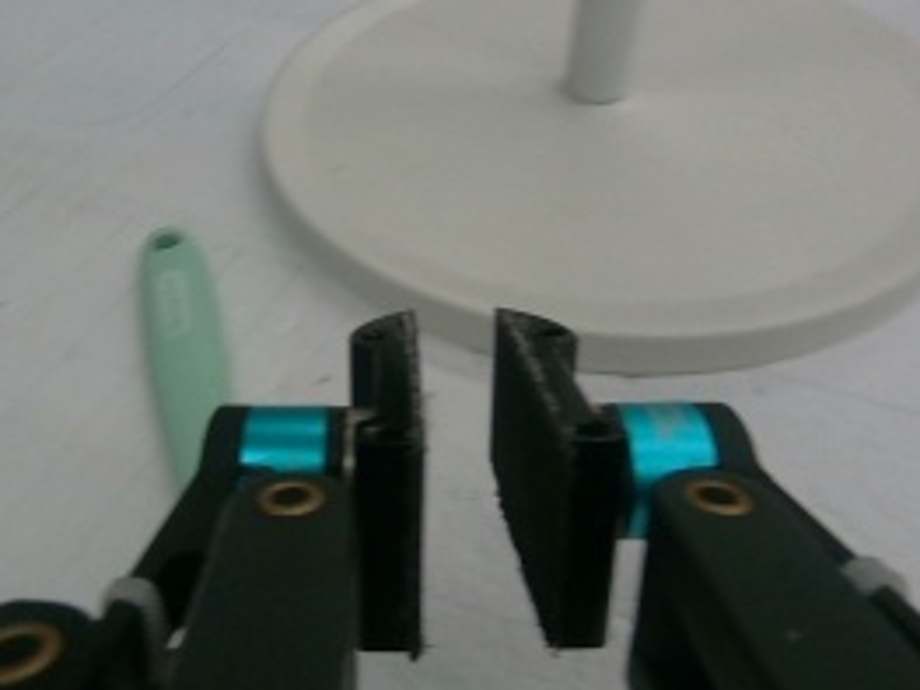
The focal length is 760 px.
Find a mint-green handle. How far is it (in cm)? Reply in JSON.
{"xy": [180, 316], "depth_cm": 19.3}
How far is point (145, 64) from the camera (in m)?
0.29
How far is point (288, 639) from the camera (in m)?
0.05
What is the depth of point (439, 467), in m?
0.16
